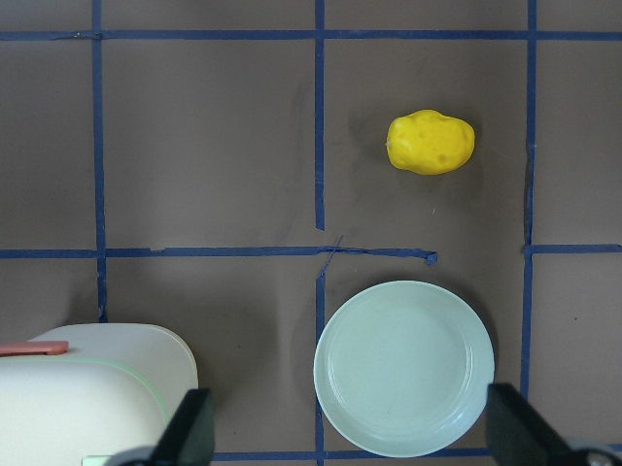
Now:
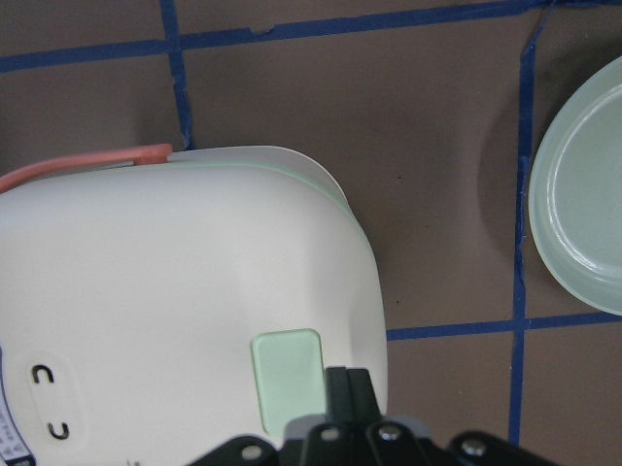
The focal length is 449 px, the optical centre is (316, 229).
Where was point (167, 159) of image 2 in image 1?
[67, 349]
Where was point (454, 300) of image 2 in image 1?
[274, 434]
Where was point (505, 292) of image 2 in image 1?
[309, 431]
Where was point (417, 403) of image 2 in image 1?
out of view
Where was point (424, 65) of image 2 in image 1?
[256, 279]
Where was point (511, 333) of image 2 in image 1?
[314, 461]
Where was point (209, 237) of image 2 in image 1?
[69, 404]
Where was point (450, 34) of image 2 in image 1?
[272, 262]
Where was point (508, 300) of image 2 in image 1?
[312, 436]
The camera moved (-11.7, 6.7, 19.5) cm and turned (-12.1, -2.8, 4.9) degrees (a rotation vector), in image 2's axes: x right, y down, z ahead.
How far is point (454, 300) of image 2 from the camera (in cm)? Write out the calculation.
In image 1: (274, 434)
Lens distortion: small
With the camera's turn undone = (274, 434) rotated by (12.1, 2.8, -4.9) degrees = (311, 329)
Shift in x = 311 − 454 = -143 px
Pixels from centre = 311 − 316 = -5 px
Depth = (focal length × move right − pixels from centre × move ahead) ÷ shift = (449 × (-11.7) − (-5) × 19.5) ÷ (-143) = (-5253.3 − (-97.5)) ÷ (-143) = -5155.8 ÷ (-143) = 36.1 cm
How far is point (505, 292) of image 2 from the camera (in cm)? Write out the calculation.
In image 1: (309, 431)
Lens distortion: small
With the camera's turn undone = (309, 431) rotated by (12.1, 2.8, -4.9) degrees = (343, 325)
Shift in x = 343 − 505 = -162 px
Pixels from centre = 343 − 316 = 27 px
Depth = (focal length × move right − pixels from centre × move ahead) ÷ shift = (449 × (-11.7) − 27 × 19.5) ÷ (-162) = (-5253.3 − 526.5) ÷ (-162) = -5779.8 ÷ (-162) = 35.7 cm
